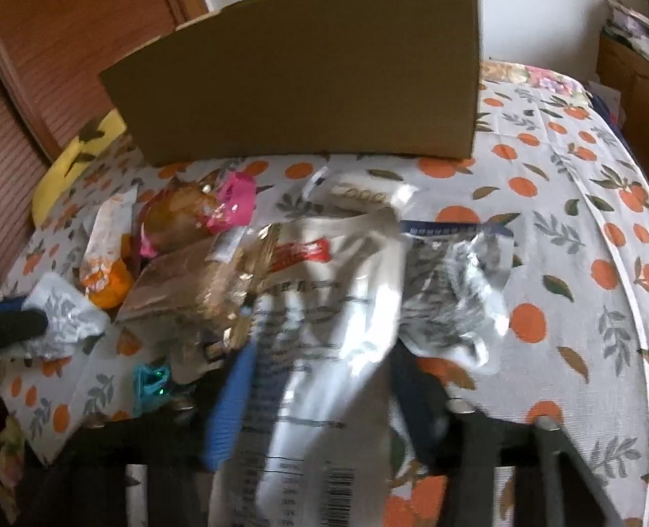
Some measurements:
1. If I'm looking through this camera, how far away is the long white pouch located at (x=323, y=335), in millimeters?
102 mm
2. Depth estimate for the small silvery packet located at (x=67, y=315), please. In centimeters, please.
13.1 cm
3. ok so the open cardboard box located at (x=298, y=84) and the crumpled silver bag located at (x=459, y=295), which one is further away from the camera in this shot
the open cardboard box
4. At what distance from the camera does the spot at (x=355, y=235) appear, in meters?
0.125 m
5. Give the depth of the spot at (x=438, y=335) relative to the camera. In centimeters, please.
10.7 cm
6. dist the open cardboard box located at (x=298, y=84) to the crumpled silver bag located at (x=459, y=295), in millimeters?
159 mm
